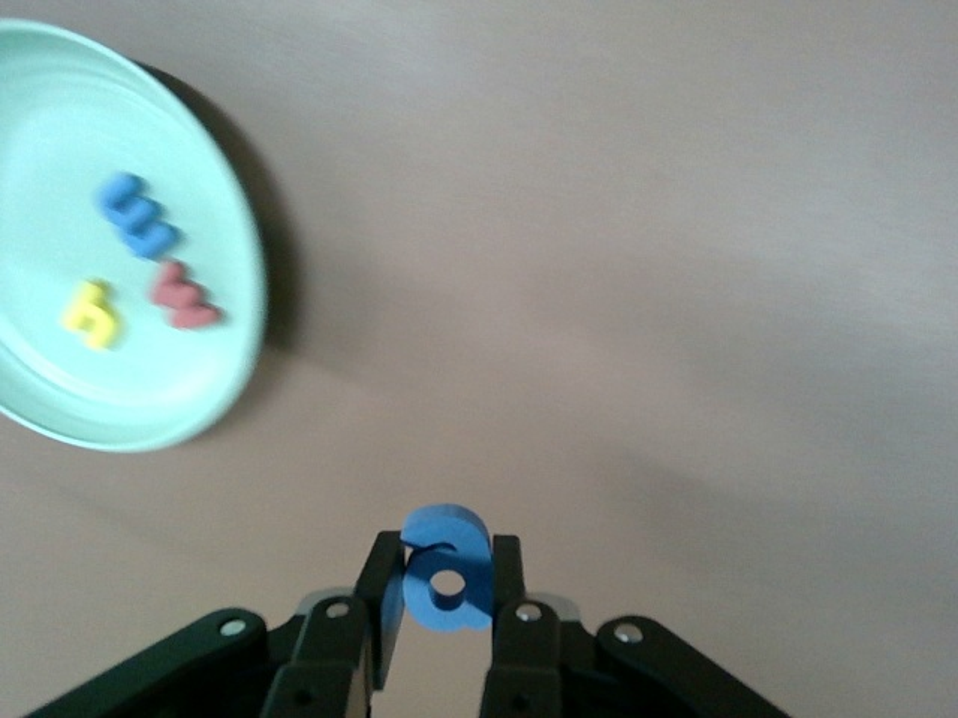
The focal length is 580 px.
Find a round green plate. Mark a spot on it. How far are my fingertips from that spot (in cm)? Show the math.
Where the fingertips would meet: at (447, 584), depth ~ 16.4 cm
Round green plate: at (84, 118), depth ~ 27.0 cm
Ahead = object depth - fingertip depth = 27.0 - 16.4 = 10.6 cm
Right of the fingertips ~ -17.7 cm
Down from the fingertips ~ -17.8 cm
Total distance = sqrt(ahead**2 + right**2 + down**2) = sqrt(10.6**2 + (-17.7)**2 + (-17.8)**2) = 27.2 cm
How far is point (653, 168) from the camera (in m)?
0.248
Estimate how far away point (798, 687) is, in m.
0.324
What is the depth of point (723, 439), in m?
0.283
